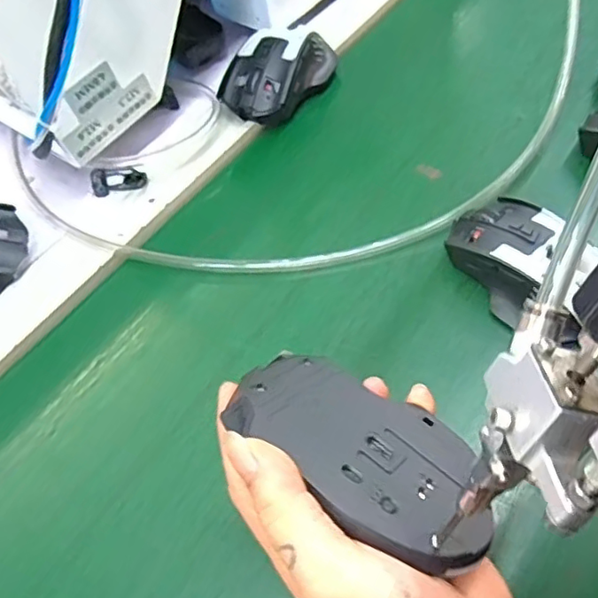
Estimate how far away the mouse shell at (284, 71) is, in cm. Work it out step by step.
Endpoints: (236, 115), (318, 34)
Actual size ~ 9.5 cm
Apparent size = sqrt((318 - 236)**2 + (115 - 34)**2) = 115 px
Focal length ~ 600 px
Distance from the camera = focal length * actual size / apparent size = 600 * 9.5 / 115 = 49.6 cm
